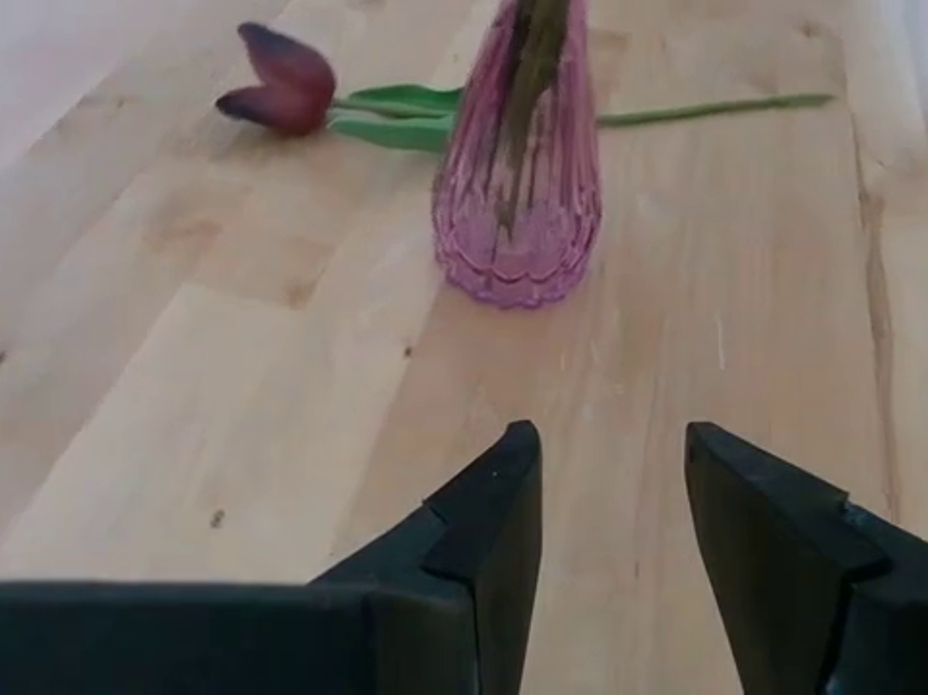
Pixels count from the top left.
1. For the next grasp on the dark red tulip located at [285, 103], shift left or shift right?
left
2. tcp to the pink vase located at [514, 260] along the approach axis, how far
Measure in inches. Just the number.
5
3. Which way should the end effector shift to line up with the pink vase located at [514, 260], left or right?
left
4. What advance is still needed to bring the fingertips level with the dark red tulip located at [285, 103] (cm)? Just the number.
21
